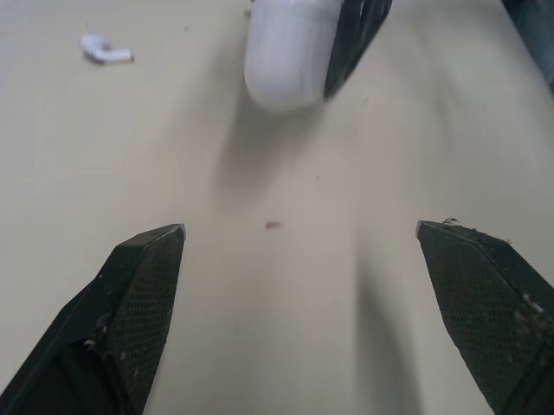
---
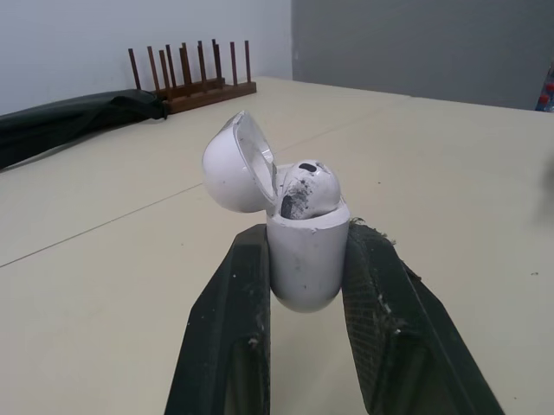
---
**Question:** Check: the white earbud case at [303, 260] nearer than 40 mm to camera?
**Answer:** no

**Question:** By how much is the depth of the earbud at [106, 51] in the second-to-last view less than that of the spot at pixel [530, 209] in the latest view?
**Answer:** 54 mm

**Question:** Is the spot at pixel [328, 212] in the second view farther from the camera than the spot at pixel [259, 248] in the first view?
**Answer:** no

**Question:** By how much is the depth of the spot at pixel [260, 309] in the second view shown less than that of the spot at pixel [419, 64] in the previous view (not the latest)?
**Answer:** 160 mm

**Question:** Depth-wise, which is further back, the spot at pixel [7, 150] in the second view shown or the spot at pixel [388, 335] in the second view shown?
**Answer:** the spot at pixel [7, 150] in the second view shown

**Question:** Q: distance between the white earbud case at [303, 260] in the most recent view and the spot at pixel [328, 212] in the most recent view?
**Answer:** 13 mm

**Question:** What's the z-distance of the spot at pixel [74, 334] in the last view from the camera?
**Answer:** 180 mm

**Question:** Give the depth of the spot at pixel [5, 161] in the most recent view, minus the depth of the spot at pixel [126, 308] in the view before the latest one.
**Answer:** 352 mm

